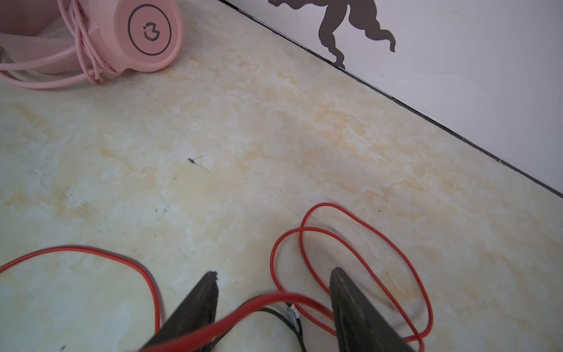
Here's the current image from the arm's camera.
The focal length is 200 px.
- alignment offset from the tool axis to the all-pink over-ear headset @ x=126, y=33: left 159 mm, then up 112 mm
